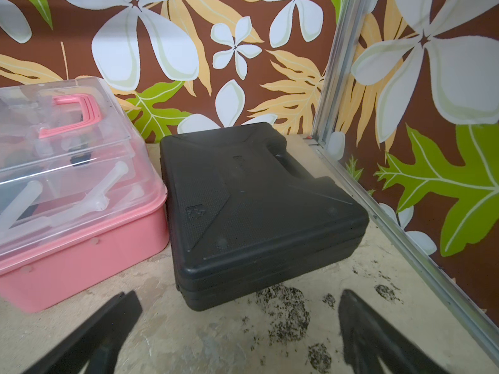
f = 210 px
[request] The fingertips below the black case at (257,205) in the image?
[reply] yes
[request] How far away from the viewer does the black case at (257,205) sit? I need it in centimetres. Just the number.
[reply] 21.3
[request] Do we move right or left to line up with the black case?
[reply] right
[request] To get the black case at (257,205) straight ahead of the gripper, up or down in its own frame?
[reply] down
